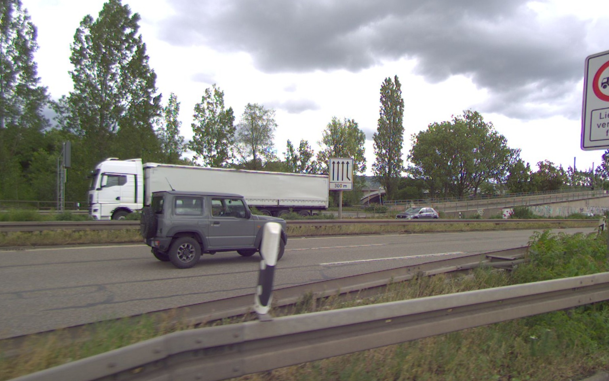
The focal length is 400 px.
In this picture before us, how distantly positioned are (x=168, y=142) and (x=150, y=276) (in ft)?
128

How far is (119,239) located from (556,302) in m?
7.93

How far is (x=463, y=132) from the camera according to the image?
250 feet

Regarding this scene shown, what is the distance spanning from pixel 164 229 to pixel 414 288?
18.3ft

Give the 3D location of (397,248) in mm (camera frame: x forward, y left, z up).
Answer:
(13094, -3084, -1869)

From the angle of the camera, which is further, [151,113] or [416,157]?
[416,157]

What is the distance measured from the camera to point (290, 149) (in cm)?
6086

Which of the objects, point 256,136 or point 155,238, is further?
point 256,136

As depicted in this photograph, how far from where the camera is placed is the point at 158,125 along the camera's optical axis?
4509 cm

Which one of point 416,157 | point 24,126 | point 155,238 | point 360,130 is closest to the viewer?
point 155,238

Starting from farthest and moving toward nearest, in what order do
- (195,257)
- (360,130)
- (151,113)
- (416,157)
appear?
(416,157) > (360,130) > (151,113) > (195,257)

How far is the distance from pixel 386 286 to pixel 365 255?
6.21 metres

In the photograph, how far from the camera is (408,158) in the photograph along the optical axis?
228 feet

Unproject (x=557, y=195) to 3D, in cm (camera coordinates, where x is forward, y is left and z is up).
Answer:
(7129, -4579, -86)

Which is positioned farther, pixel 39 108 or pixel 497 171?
pixel 497 171

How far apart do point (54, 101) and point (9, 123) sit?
5.78 meters

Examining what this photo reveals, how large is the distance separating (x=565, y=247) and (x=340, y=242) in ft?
27.3

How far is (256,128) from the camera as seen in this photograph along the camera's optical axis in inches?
1876

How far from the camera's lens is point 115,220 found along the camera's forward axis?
322 inches

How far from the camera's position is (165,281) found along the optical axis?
7289mm

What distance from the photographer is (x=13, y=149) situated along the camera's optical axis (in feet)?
116

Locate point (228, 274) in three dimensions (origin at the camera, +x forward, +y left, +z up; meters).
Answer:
(8.18, 1.57, -1.66)

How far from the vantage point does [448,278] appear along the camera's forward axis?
6228 mm
